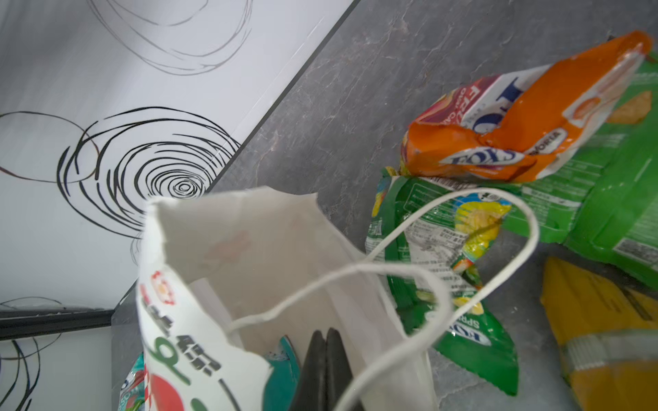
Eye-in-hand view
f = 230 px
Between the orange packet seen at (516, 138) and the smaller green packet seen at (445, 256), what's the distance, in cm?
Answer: 8.2 cm
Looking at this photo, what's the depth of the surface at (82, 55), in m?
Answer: 0.294 m
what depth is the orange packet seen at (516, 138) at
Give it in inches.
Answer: 5.3 in
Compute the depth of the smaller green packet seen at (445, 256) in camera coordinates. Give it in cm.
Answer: 16.9 cm
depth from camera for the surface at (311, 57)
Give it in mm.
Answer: 398 mm
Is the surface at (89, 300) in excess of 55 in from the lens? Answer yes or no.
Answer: no
